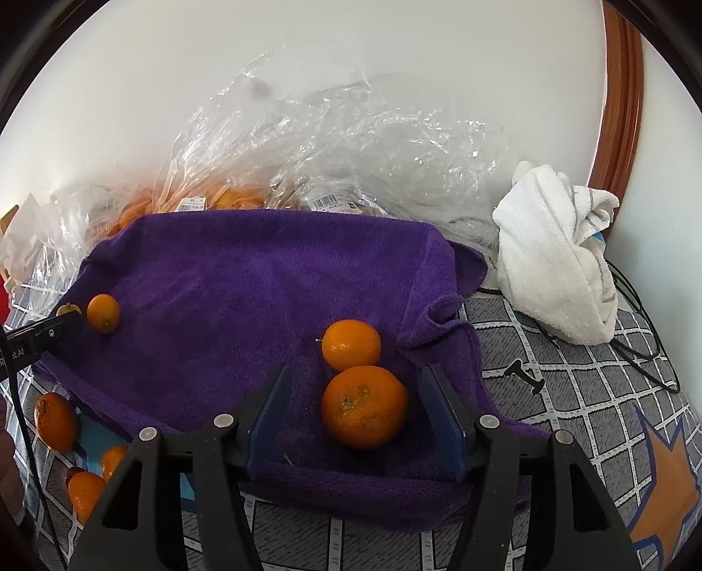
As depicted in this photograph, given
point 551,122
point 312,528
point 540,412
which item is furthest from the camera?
point 551,122

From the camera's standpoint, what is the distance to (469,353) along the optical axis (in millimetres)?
131

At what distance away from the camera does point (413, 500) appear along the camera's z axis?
0.078 m

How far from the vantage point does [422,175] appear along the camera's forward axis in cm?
28.6

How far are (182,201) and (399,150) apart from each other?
274 millimetres

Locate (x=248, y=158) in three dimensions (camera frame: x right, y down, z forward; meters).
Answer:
(-0.135, -0.177, 0.289)

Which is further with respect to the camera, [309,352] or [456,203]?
[456,203]

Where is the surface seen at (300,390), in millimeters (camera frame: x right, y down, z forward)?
(-31, 50, 141)

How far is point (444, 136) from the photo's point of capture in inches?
9.21

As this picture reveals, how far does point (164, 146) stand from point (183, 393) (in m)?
0.395

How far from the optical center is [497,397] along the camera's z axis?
14.5cm

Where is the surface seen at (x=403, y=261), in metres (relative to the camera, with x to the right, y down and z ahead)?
(0.040, -0.032, 0.223)

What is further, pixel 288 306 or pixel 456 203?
pixel 456 203

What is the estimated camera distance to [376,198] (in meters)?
0.249

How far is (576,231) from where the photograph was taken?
6.48 inches

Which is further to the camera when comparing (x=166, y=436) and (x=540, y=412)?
(x=540, y=412)

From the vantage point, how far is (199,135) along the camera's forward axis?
10.44 inches

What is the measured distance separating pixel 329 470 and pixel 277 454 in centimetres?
2.8

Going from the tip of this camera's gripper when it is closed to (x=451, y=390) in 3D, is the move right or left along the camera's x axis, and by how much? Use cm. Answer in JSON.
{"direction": "right", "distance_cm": 3.3}

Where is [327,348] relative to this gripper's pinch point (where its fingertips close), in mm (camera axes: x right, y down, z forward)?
(-16, -10, 15)

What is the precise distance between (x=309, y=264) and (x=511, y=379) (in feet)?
0.593

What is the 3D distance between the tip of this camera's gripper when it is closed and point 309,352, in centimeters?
4.2

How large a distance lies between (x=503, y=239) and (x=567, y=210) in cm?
7.3

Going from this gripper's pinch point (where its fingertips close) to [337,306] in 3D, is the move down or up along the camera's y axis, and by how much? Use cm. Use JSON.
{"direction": "up", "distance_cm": 3.1}

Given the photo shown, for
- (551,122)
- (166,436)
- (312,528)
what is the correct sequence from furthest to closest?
1. (551,122)
2. (312,528)
3. (166,436)

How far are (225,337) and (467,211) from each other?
11.38 inches

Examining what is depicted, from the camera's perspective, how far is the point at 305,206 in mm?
251
